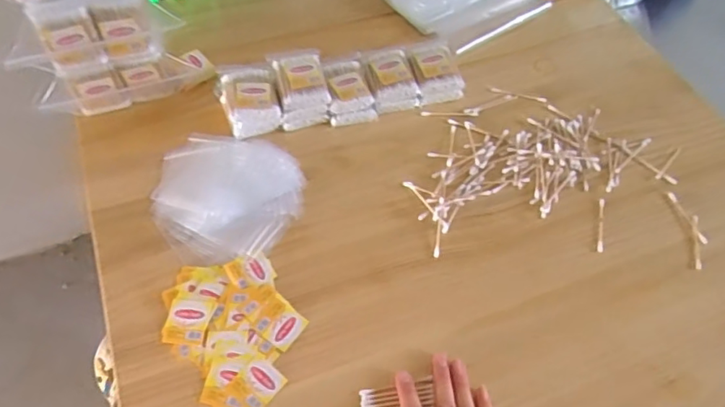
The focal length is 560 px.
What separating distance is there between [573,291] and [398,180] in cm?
22.4

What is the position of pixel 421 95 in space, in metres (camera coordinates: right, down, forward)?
(0.073, -0.134, 0.698)

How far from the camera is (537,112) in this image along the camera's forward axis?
0.71m

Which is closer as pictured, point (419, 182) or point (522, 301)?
point (522, 301)

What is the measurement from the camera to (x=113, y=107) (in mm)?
692

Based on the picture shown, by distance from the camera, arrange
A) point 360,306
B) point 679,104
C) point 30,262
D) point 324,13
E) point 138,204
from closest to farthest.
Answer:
point 360,306, point 138,204, point 679,104, point 324,13, point 30,262

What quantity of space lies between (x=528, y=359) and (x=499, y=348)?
30mm

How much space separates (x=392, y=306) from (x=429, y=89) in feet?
0.93

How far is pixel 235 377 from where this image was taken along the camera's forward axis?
51.8 centimetres

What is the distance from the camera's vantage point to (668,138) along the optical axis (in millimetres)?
690

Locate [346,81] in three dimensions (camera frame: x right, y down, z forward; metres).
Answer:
(-0.019, -0.151, 0.691)

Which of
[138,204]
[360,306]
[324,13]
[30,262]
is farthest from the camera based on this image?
[30,262]

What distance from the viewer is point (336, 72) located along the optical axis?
2.295 feet

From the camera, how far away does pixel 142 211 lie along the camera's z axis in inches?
24.32

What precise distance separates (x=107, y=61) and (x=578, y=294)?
0.57 meters

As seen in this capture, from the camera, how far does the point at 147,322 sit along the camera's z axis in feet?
1.81

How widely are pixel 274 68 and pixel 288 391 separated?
37.4cm

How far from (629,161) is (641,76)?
0.16 meters

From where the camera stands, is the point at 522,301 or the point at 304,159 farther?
the point at 304,159

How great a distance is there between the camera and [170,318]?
1.798ft

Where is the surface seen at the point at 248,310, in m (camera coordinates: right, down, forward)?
(-0.113, 0.106, 0.553)

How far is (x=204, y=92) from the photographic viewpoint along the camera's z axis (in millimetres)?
711

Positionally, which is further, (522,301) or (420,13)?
(420,13)
